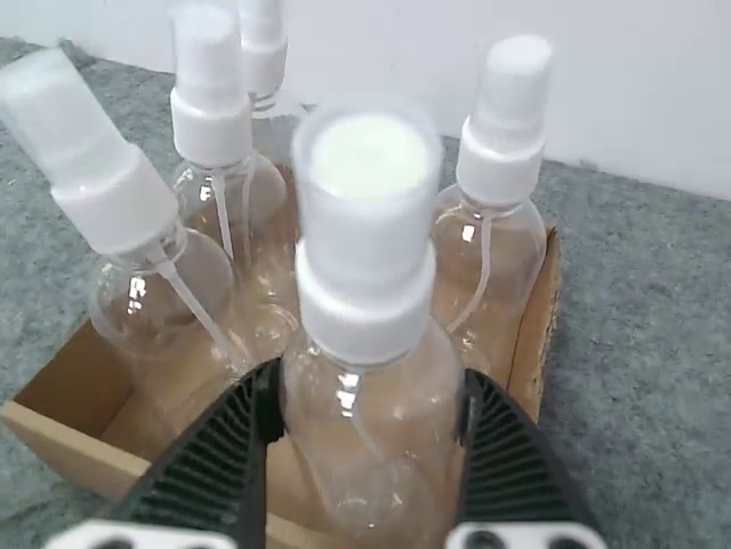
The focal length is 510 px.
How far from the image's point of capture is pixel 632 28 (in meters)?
0.296

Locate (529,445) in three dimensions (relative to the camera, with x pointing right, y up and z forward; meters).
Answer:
(0.029, -0.032, 0.097)

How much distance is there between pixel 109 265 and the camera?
14.0 cm

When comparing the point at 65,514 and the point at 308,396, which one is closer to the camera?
the point at 308,396

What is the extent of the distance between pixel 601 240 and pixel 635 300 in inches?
1.83

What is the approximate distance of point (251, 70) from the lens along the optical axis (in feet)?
0.605

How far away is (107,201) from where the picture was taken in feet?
0.404

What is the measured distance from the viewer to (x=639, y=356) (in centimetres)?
25.7

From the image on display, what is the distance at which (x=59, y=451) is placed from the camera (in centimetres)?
16.7

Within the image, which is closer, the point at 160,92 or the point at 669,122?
the point at 669,122

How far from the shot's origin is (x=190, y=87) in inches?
5.86

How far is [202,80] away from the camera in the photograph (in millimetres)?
148

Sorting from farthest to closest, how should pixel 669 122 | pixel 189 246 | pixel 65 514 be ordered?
1. pixel 669 122
2. pixel 65 514
3. pixel 189 246

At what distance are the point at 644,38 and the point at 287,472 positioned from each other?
0.300m

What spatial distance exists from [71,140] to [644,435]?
0.774ft

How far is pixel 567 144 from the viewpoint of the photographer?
0.355m

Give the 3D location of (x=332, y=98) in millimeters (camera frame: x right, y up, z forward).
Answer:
(-34, 139, 406)

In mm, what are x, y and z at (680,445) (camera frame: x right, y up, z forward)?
(129, -72, 220)

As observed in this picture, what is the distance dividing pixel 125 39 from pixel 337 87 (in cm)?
20.4

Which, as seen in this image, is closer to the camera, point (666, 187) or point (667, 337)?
point (667, 337)

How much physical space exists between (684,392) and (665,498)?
0.058 metres

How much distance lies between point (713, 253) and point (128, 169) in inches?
12.65

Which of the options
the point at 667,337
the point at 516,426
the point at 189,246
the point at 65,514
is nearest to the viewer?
the point at 516,426
